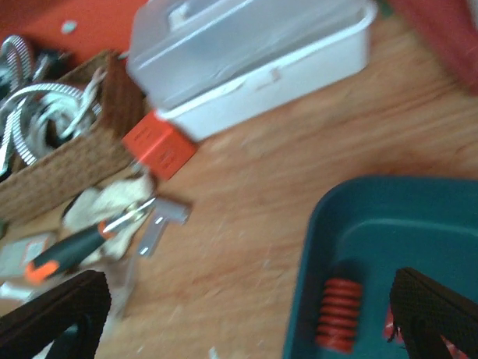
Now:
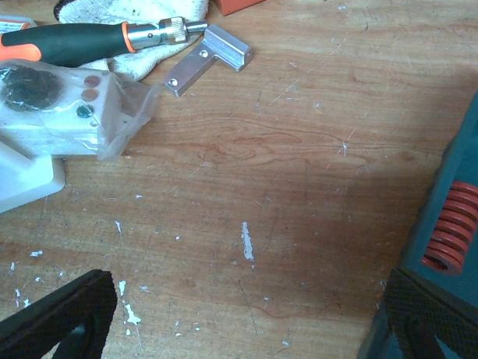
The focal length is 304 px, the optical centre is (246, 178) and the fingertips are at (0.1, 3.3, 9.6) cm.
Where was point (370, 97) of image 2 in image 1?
[276, 213]
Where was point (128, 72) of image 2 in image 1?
[113, 253]
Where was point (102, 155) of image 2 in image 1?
[109, 326]
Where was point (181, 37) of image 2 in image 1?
[139, 216]
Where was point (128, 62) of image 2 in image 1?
[113, 244]
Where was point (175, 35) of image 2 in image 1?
[134, 216]
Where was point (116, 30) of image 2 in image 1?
[97, 229]
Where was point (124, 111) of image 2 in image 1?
[115, 287]
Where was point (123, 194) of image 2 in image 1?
[130, 351]
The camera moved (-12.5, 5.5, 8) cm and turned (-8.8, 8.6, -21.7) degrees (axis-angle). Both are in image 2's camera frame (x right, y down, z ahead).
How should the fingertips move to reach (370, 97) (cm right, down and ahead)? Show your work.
In image 1: (276, 213)
Lens distortion: small
With the camera's turn undone = (276, 213) rotated by (8.8, -8.6, 21.7) degrees = (225, 167)
Shift in x = 225 − 370 = -145 px
Pixels from centre = 225 − 246 = -21 px
Depth = (focal length × move right − pixels from centre × move ahead) ÷ shift = (304 × (-12.5) − (-21) × 8) ÷ (-145) = (-3800 − (-168)) ÷ (-145) = -3632 ÷ (-145) = 25.0 cm
Right of the camera ≈ 10.3 cm
Down from the camera ≈ -6.8 cm
Offset = (right, down, depth) − fingertips = (10.3, -6.8, 25.0) − (0.1, 3.3, 9.6) = (10.2, -10.1, 15.4) cm
Between the fingers? no
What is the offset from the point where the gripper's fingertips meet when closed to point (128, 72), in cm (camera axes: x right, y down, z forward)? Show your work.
In image 1: (113, 253)
Lens distortion: small
With the camera's turn undone = (113, 253) rotated by (8.8, -8.6, 21.7) degrees = (46, 143)
Shift in x = 46 − 128 = -82 px
Pixels from centre = 46 − 246 = -200 px
Depth = (focal length × move right − pixels from centre × move ahead) ÷ shift = (304 × (-12.5) − (-200) × 8) ÷ (-82) = (-3800 − (-1600)) ÷ (-82) = -2200 ÷ (-82) = 26.8 cm
Right of the camera ≈ -10.6 cm
Down from the camera ≈ -9.4 cm
Offset = (right, down, depth) − fingertips = (-10.6, -9.4, 26.8) − (0.1, 3.3, 9.6) = (-10.7, -12.7, 17.2) cm
Between the fingers? no
